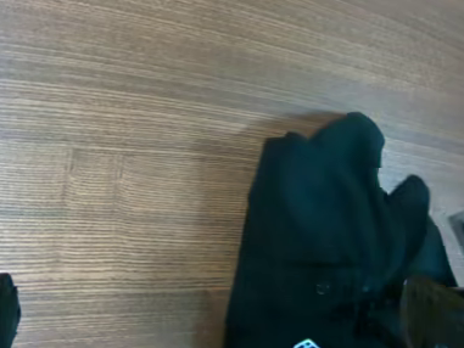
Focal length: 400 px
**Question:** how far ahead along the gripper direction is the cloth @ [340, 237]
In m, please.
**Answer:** around 0.171 meters

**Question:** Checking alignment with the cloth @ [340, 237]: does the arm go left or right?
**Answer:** right

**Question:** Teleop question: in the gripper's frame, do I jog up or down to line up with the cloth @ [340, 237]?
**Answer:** down

